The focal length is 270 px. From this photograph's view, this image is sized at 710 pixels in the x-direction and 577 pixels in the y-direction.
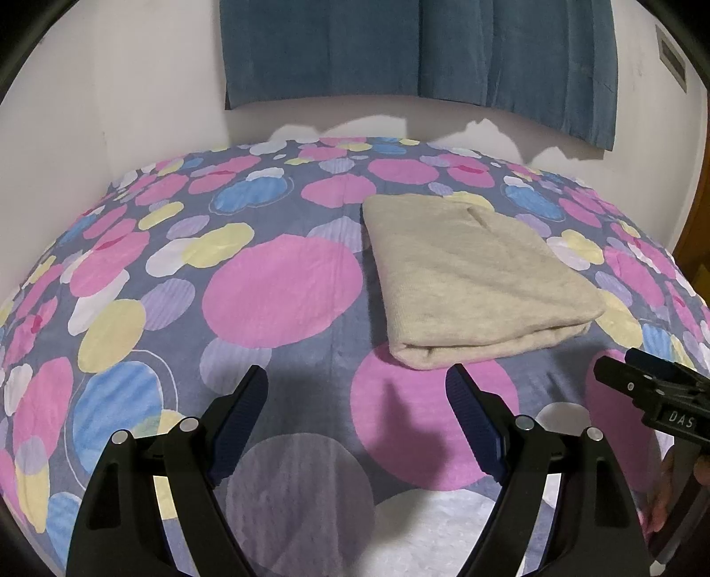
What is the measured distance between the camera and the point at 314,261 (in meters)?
0.297

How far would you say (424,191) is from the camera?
440 mm

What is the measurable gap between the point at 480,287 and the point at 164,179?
76.0 cm

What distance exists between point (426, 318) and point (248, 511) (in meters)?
0.180

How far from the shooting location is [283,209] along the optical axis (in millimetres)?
386

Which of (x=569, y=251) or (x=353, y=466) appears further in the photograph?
(x=569, y=251)

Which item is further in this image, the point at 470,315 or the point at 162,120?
the point at 162,120

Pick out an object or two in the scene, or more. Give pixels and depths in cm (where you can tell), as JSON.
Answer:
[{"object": "beige knit garment", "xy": [471, 275], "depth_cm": 22.6}, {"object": "dark blue curtain", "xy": [400, 49]}, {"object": "bed cover", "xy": [275, 284], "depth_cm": 26.8}]

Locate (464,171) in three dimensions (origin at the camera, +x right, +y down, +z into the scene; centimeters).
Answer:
(24.4, -28.1, 53.4)

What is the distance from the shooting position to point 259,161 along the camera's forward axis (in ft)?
1.834

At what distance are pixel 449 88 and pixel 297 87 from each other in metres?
0.382

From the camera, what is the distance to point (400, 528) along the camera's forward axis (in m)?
0.115

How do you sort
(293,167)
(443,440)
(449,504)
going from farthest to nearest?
(293,167) → (443,440) → (449,504)

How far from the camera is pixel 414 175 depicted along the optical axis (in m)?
0.492

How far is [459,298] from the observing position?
0.676 feet

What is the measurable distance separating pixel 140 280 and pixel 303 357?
0.244 metres

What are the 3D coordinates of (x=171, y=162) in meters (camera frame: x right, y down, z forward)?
(-0.606, -0.439, 0.657)

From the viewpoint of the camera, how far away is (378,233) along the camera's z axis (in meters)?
0.295
